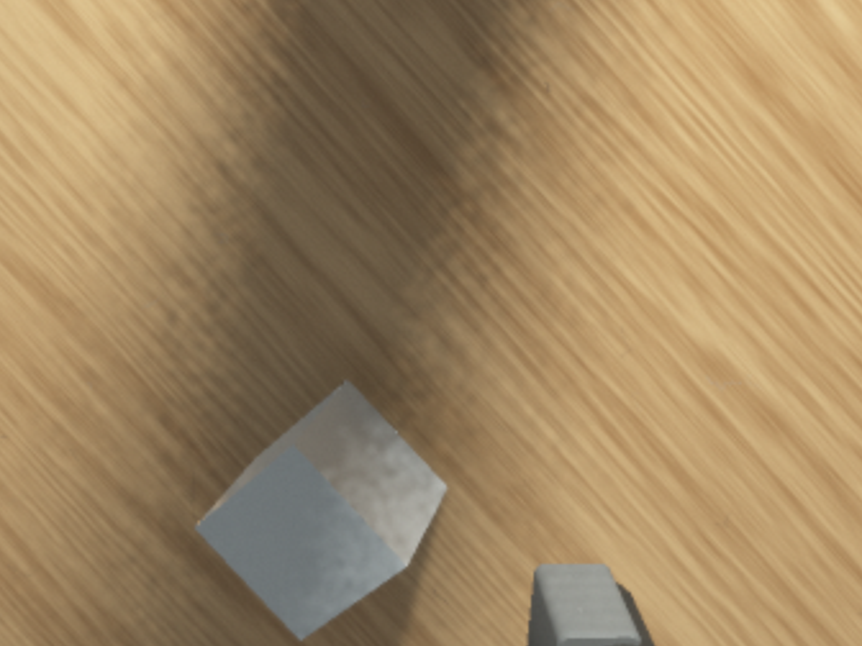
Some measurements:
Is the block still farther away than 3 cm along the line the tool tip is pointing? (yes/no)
yes

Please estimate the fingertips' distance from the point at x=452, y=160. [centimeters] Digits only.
11.9

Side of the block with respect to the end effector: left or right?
right

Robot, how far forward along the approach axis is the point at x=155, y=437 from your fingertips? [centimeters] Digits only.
13.0

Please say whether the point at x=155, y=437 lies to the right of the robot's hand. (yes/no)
no

